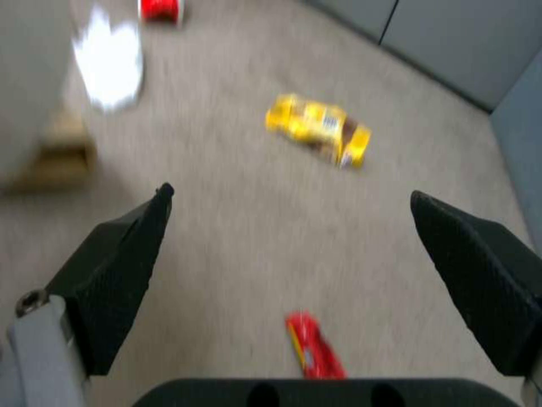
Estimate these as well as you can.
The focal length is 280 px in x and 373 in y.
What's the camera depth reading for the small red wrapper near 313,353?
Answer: Estimated at 27.5 cm.
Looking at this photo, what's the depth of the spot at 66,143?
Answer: Maybe 29.1 cm.
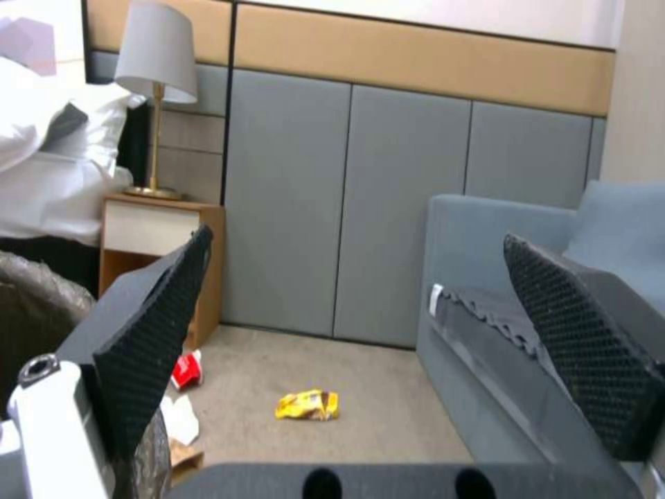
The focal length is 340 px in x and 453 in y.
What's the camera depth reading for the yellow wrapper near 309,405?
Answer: Estimated at 98.8 cm.
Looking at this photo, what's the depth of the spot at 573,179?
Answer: Maybe 155.5 cm.
